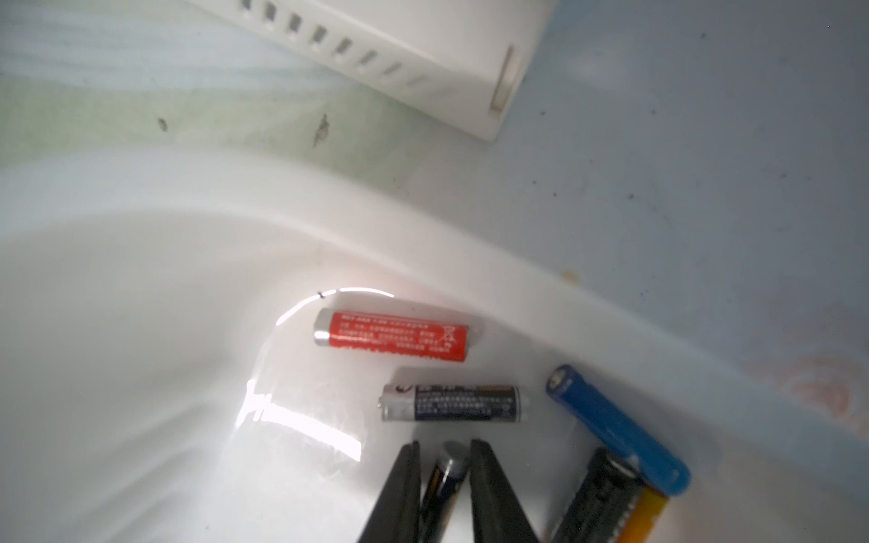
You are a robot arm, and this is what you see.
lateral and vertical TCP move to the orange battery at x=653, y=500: right 6.4cm; down 0.8cm
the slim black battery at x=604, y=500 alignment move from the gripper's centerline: right 4.9cm; down 0.6cm
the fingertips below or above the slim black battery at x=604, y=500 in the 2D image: above
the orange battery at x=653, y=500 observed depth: 9.0cm
